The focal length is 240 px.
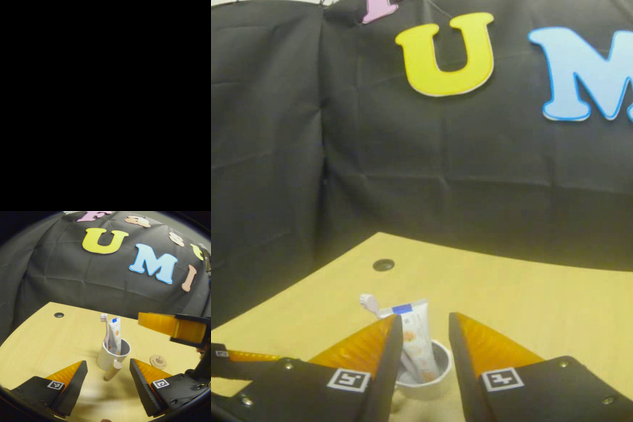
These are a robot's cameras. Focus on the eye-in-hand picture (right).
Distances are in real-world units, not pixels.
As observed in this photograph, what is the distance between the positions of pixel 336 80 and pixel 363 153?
1.296 feet

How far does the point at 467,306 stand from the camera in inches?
14.81

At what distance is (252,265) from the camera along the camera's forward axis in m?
0.720

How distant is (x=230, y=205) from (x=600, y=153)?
1.155m

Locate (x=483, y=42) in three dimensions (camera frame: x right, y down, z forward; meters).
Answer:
(0.162, -0.523, 0.457)

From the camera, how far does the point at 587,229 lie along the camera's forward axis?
47.8cm

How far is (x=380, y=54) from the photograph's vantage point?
62.3cm

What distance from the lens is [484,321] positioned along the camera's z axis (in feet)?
1.097

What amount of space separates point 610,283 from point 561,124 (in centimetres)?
42.4

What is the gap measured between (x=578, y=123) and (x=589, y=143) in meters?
0.057

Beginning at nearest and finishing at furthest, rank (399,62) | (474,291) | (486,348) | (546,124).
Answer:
(486,348)
(474,291)
(546,124)
(399,62)

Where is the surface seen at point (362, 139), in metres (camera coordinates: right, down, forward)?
(-0.212, -0.288, 0.775)

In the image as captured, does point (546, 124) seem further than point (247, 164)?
No

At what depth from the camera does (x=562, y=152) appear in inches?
18.25

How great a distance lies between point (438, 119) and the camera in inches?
24.12

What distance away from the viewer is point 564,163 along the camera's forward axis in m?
0.470

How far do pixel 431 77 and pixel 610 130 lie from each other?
0.516 m

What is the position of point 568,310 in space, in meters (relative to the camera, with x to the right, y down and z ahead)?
(0.258, 0.202, 0.317)

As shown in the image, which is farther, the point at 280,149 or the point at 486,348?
the point at 280,149

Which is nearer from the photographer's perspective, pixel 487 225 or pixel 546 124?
pixel 546 124

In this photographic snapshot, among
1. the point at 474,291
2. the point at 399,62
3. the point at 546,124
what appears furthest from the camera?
the point at 399,62

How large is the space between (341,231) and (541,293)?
81.7 centimetres

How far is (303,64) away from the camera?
2.350ft
